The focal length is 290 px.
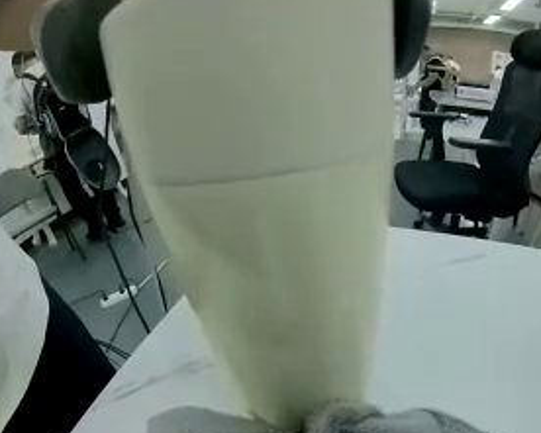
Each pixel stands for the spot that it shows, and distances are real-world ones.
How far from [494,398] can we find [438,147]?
153.1cm

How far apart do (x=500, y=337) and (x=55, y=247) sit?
120.08 inches

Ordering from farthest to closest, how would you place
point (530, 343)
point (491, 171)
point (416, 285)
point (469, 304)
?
point (491, 171) → point (416, 285) → point (469, 304) → point (530, 343)

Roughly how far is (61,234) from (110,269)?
4.031ft

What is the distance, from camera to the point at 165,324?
0.234 meters

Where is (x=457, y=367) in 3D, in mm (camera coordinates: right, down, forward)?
(129, 100, 160)

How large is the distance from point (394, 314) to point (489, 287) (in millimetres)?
96

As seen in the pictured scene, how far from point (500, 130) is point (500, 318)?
4.385 feet

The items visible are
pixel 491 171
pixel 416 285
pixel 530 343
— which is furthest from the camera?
pixel 491 171

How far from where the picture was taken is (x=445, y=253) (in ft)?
0.859

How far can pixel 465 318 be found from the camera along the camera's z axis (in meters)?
0.192

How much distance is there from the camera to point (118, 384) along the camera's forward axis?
0.183 m

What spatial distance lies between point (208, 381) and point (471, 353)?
0.191 meters

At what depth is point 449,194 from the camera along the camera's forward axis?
1063 mm

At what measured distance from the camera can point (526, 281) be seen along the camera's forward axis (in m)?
0.208

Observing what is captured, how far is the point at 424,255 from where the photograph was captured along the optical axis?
266mm

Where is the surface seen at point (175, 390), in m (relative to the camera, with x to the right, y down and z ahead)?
(-0.069, 0.114, 0.176)

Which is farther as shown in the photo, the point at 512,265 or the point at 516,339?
the point at 512,265

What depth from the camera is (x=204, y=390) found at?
17.4 cm

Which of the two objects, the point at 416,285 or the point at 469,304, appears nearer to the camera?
the point at 469,304

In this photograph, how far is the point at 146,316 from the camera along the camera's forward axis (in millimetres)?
1394

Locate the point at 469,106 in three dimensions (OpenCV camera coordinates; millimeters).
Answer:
(1114, -704, 1510)

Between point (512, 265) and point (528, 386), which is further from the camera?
point (512, 265)
